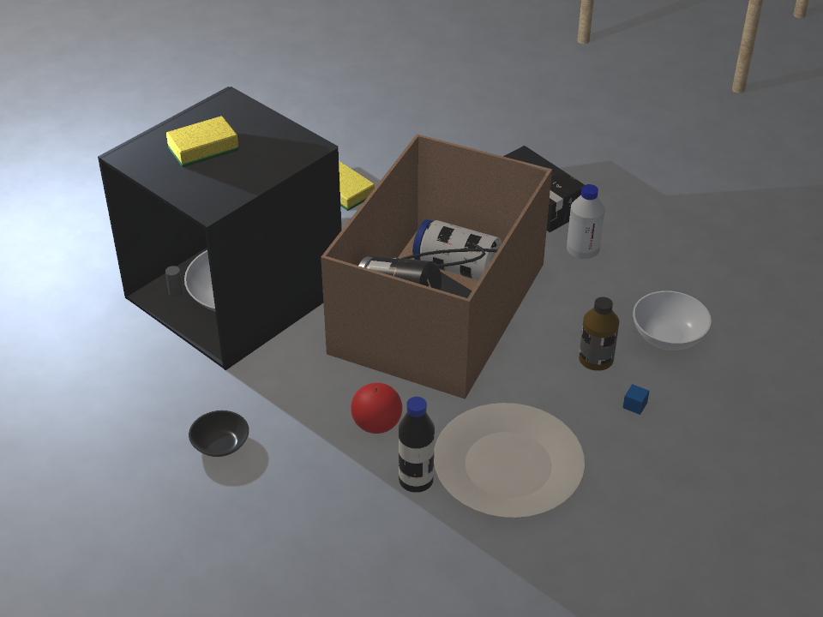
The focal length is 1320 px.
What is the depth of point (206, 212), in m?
2.077
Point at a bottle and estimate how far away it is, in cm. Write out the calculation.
Position in the image: (585, 224)
Edge pixels: (569, 219), (603, 223)
Span in the image = √((603 - 569)² + (223 - 219)²) = 34 px
Actual span ≈ 6.3 cm
Distance = focal length × actual span / span in the image = 1320 × 6.3 / 34 = 244.6 cm
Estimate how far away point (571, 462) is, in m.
2.092
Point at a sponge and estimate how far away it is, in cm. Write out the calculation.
Position in the image: (202, 141)
Edge pixels: (171, 150), (234, 132)
Span in the image = √((234 - 171)² + (150 - 132)²) = 66 px
Actual span ≈ 10.8 cm
Distance = focal length × actual span / span in the image = 1320 × 10.8 / 66 = 216.0 cm
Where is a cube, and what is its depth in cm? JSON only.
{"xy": [635, 399], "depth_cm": 217.1}
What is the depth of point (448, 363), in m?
2.175
